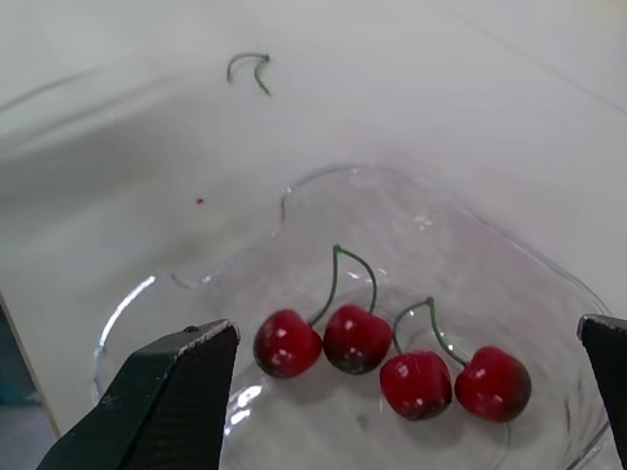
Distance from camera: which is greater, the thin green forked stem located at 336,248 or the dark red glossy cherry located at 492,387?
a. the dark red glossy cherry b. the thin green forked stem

b

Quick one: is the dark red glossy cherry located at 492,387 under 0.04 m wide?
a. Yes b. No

a

